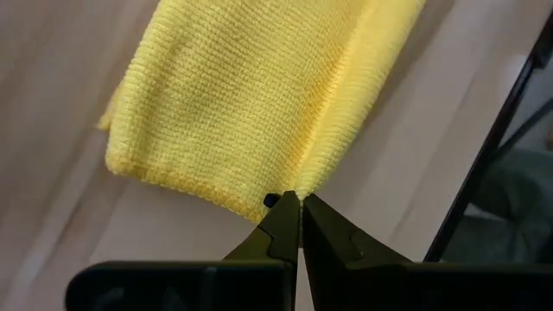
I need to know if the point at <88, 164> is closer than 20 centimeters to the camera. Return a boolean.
True

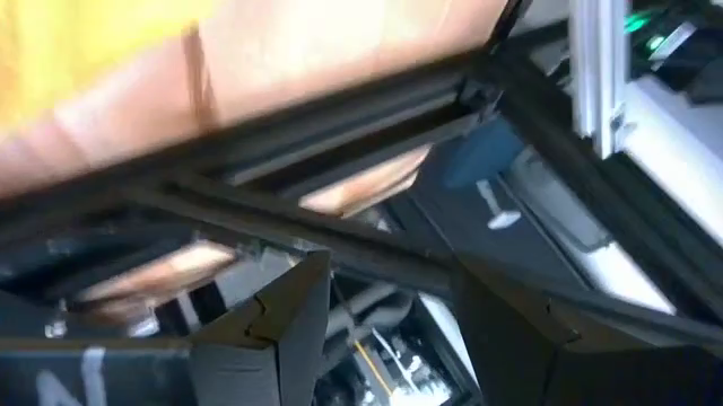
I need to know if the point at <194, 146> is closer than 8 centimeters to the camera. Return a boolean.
False

